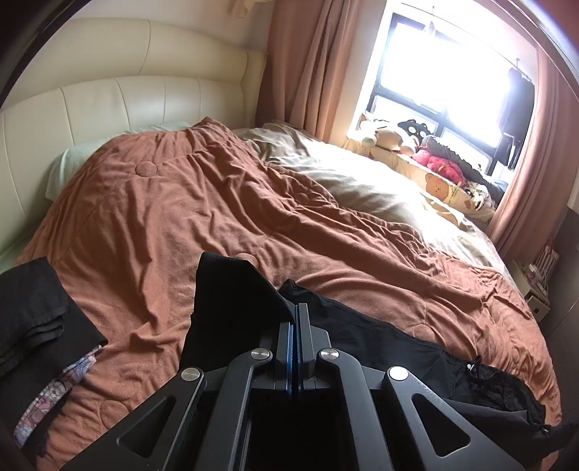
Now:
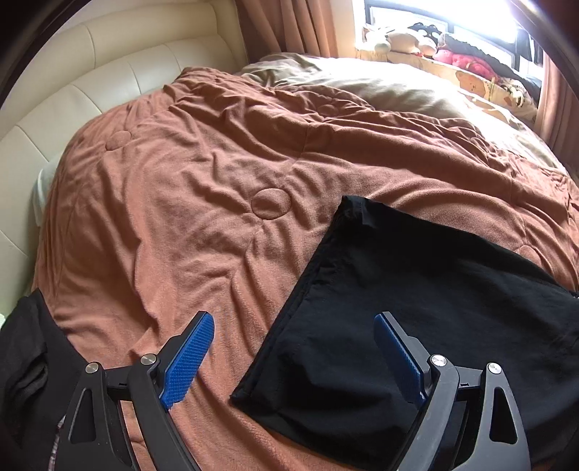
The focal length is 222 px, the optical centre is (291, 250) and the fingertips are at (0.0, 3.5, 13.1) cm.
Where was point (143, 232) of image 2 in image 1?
[154, 254]
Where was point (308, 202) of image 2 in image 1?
[269, 270]
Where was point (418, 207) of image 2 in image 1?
[341, 289]
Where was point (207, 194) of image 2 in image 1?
[203, 243]
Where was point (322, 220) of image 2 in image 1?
[276, 284]
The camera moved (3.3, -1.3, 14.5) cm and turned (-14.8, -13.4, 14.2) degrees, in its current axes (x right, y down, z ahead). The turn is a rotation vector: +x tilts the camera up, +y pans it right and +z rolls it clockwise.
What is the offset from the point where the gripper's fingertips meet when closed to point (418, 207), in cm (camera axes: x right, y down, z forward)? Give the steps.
In image 1: (341, 289)
Lens distortion: too large to triangulate
Estimated depth ~ 24.3 cm
Right of the camera ~ 16.1 cm
Down from the camera ~ -5.5 cm
From the fingertips = (right, down, depth) - fingertips = (16.1, -5.5, 24.3) - (0.0, 3.5, 13.1) = (16.1, -9.0, 11.2) cm
Between the fingers? no
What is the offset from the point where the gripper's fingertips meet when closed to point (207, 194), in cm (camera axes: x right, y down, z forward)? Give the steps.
In image 1: (203, 243)
Lens distortion: small
Without the rotation = (203, 243) rotated by (14.8, 13.4, -14.2) degrees = (251, 202)
Shift in x = 251 - 207 = 44 px
Pixels from centre = 251 - 291 = -40 px
Depth = (focal length * move right - pixels from centre * move ahead) / shift = (222 * 3.3 - (-40) * 14.5) / 44 = (732.6 - (-580)) / 44 = 1312.6 / 44 = 29.8 cm
Right of the camera ~ -12.2 cm
Down from the camera ~ -8.2 cm
From the fingertips = (right, down, depth) - fingertips = (-12.2, -8.2, 29.8) - (0.0, 3.5, 13.1) = (-12.2, -11.7, 16.7) cm
Between the fingers? no
